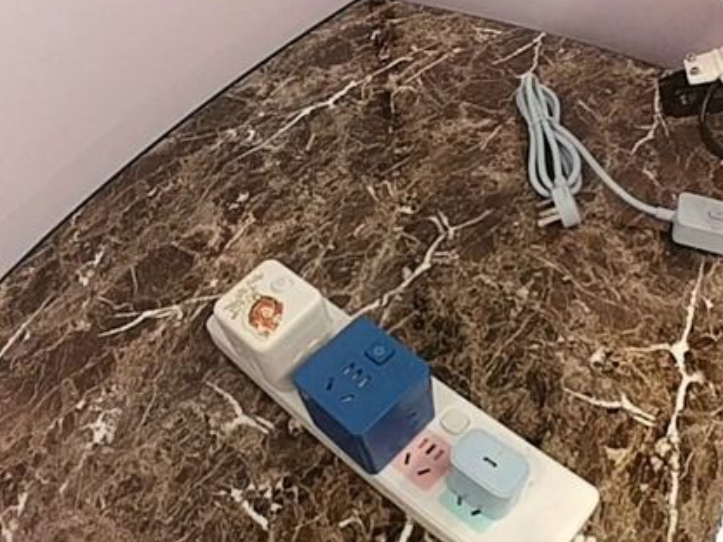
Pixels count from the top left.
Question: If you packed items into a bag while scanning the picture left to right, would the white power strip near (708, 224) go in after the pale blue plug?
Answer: yes

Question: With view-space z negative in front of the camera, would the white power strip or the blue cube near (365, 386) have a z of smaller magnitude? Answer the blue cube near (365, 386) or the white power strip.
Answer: the blue cube

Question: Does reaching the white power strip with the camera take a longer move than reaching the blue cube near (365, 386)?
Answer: yes

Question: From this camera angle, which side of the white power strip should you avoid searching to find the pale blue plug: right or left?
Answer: right

